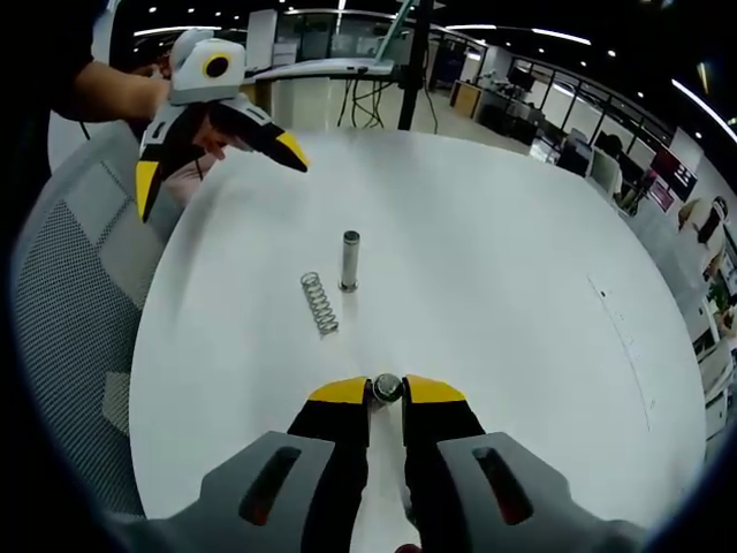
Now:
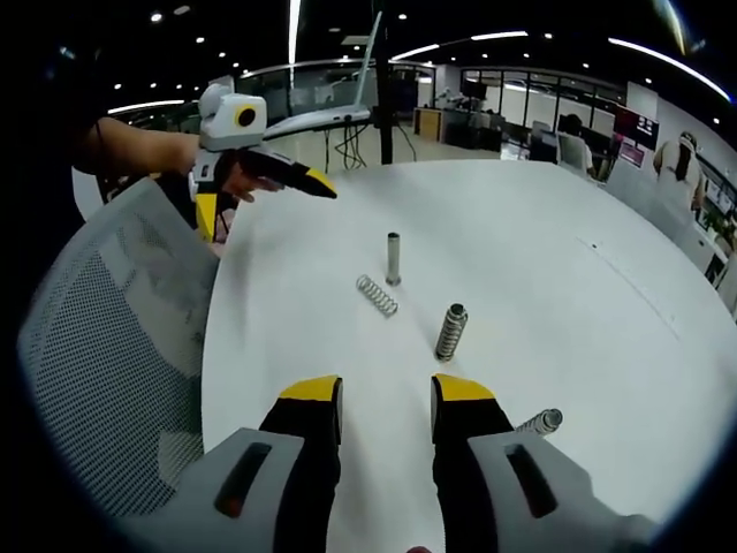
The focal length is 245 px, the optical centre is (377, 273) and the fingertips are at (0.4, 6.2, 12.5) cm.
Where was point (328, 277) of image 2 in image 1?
[278, 261]
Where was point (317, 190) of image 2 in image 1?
[286, 159]
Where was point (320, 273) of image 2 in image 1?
[271, 254]
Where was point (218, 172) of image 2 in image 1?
[175, 130]
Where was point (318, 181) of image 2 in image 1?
[288, 149]
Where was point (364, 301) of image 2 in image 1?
[306, 302]
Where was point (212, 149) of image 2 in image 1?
[176, 102]
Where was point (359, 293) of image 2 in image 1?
[303, 291]
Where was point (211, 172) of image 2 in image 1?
[164, 131]
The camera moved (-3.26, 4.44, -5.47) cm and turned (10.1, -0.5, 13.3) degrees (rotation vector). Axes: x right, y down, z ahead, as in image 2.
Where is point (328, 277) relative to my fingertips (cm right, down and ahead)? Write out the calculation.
Same point in image 1: (278, 261)
Lens distortion: small
With the camera's turn undone = (278, 261) rotated by (-10.1, 0.5, -13.3) degrees = (284, 327)
Shift in y = 327 − 277 = 50 px
Pixels from centre = 327 − 273 = 54 px
Depth = (focal length × move down − pixels from centre × move ahead) / shift = (245 × 4.44 − 54 × (-5.47)) / 50 = (1087.8 − (-295.38)) / 50 = 1383.18 / 50 = 27.7 cm
Right of the camera = (x − centre x) × depth / focal length = (328 − 377) × 27.7 / 245 = -5.5 cm
Down from the camera = (y − centre y) × depth / focal length = (277 − 273) × 27.7 / 245 = 0.5 cm
From the fingertips = (right, down, depth) − fingertips = (-5.5, 0.5, 27.7) − (0.4, 6.2, 12.5) = (-5.9, -5.7, 15.2) cm
Between the fingers? no
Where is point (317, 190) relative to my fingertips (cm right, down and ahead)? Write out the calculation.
Same point in image 1: (286, 159)
Lens distortion: too large to triangulate
Depth by eye ≈ 27.0 cm
Right of the camera ≈ -7.1 cm
Down from the camera ≈ -9.7 cm
From the fingertips = (right, down, depth) − fingertips = (-7.1, -9.7, 27.0) − (0.4, 6.2, 12.5) = (-7.5, -15.9, 14.5) cm
Between the fingers? no
